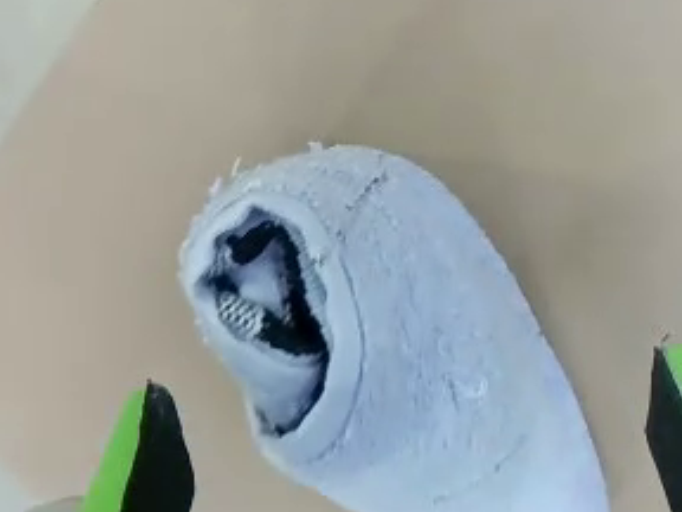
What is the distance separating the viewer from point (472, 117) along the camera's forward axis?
1.015 feet

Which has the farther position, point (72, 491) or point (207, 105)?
point (72, 491)

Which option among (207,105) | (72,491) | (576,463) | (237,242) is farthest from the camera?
(72,491)

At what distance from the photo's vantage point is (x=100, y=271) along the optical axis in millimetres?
358

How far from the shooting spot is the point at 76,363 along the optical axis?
37.4 centimetres

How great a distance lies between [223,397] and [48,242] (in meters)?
0.101

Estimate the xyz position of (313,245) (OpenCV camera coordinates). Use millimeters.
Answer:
(-4, -2, 141)

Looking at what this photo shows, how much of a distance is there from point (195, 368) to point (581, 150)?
0.182 metres

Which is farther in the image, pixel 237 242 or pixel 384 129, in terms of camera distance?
pixel 384 129

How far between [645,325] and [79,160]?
0.780 feet

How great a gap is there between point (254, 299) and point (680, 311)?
22.5 centimetres

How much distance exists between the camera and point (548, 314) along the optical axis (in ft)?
1.063

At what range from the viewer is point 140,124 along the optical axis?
33.6 cm

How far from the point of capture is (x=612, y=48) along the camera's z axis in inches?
11.51

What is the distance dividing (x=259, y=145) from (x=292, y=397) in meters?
0.197

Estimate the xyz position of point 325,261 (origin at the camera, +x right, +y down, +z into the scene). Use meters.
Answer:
(-0.002, 0.001, 0.140)

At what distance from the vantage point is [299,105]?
321 millimetres

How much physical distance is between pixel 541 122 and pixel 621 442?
0.135m

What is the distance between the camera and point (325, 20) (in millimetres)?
310

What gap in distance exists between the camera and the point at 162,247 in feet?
1.144

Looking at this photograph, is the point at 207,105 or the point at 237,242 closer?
the point at 237,242

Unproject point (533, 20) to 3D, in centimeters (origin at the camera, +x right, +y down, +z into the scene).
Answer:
(7.0, -8.3, 29.5)

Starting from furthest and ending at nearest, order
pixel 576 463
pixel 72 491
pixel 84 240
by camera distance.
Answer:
pixel 72 491
pixel 84 240
pixel 576 463
